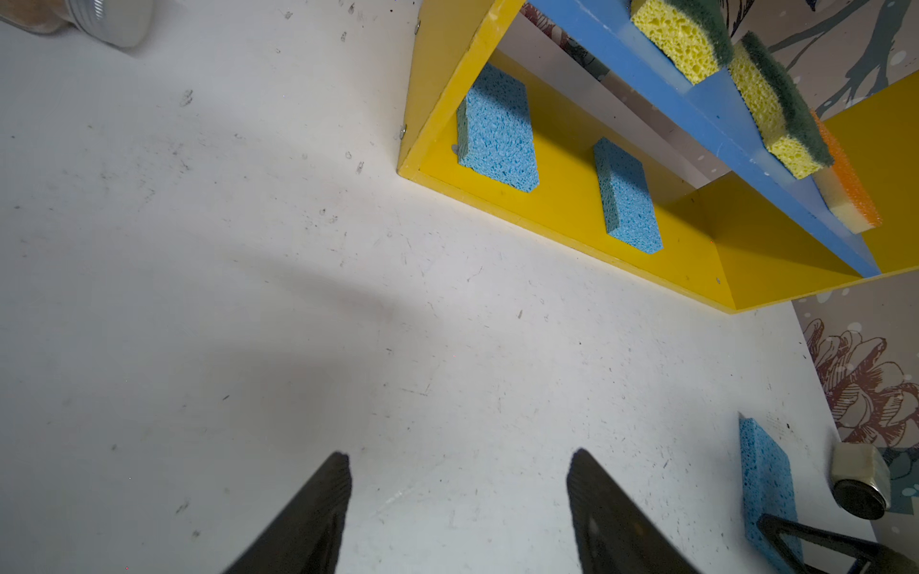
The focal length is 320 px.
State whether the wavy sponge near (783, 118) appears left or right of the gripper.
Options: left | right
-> right
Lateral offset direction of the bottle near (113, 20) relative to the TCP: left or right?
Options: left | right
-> left
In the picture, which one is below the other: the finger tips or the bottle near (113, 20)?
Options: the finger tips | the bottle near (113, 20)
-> the finger tips
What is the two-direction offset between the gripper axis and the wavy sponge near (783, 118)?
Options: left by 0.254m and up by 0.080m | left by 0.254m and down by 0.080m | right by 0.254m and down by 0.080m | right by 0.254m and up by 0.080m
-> right by 0.254m and up by 0.080m
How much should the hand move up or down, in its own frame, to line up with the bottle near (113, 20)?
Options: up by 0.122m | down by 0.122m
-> up by 0.122m
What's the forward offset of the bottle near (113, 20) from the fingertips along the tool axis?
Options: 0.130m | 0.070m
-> 0.130m
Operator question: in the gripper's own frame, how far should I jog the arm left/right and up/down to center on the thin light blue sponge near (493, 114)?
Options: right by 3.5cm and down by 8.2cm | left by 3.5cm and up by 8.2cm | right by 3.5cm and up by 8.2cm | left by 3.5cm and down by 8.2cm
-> right by 3.5cm and up by 8.2cm
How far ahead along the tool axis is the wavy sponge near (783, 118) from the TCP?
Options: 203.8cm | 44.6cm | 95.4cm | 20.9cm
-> 20.9cm
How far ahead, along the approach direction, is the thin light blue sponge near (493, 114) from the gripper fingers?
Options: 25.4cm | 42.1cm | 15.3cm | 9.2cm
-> 25.4cm
